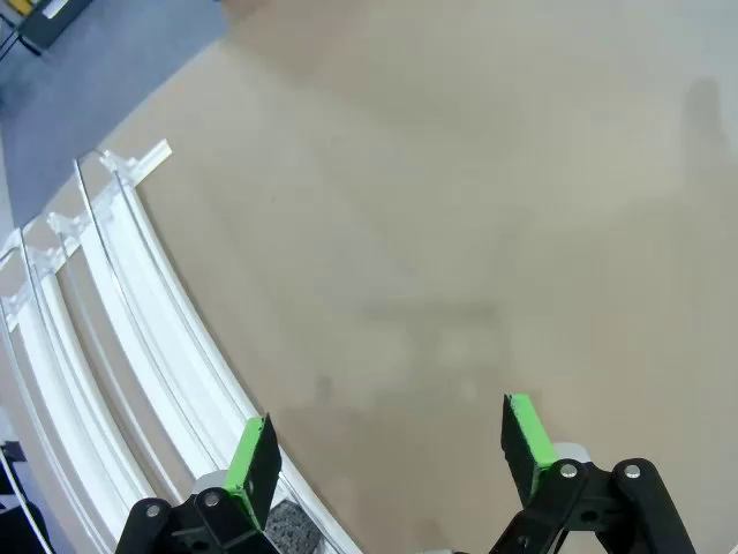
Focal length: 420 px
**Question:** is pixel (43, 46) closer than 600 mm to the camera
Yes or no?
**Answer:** no

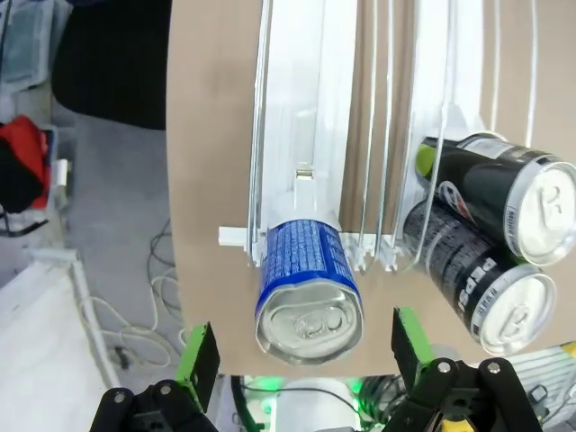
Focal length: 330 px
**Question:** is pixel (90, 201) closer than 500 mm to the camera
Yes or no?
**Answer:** no

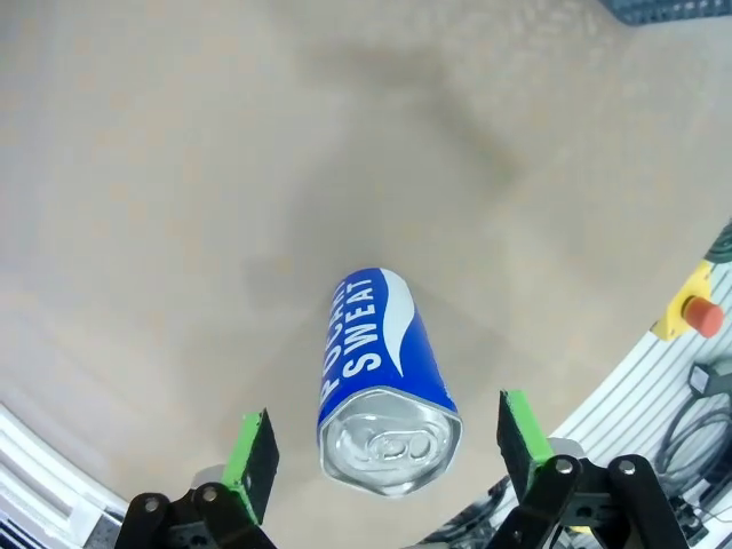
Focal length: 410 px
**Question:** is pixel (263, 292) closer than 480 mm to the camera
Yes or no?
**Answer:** yes

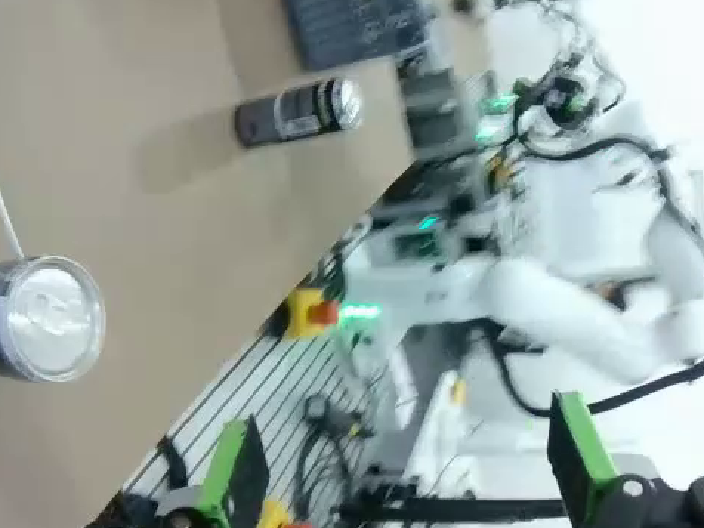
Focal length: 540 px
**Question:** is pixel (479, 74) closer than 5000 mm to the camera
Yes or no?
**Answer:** yes

